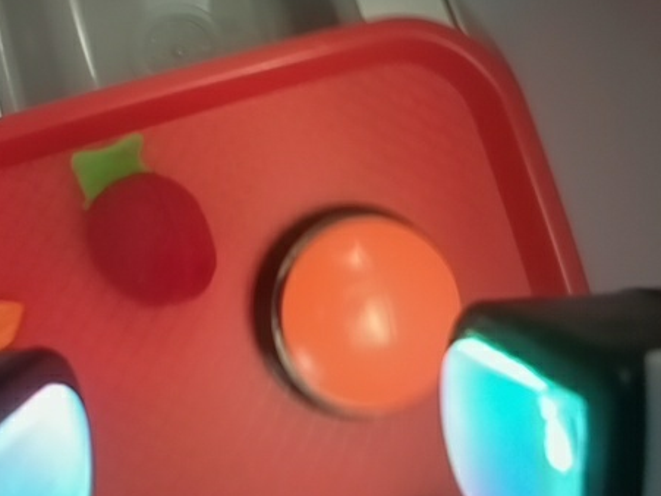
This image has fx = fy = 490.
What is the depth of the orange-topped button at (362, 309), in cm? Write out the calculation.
Real size ≈ 7.6 cm
Edges: (330, 410), (393, 218)
Apparent size = sqrt((393 - 330)^2 + (410 - 218)^2) = 202 px
Depth = focal length * real size / apparent size = 490 * 7.6 / 202 = 18.4 cm
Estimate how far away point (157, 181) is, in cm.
18.2
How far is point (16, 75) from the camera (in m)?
0.220
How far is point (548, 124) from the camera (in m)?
0.218
